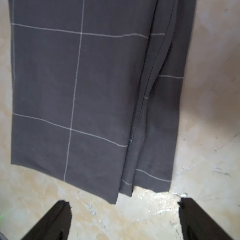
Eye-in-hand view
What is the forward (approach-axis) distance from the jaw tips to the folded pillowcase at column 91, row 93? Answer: ~0.103 m
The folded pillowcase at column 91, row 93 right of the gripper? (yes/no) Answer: No
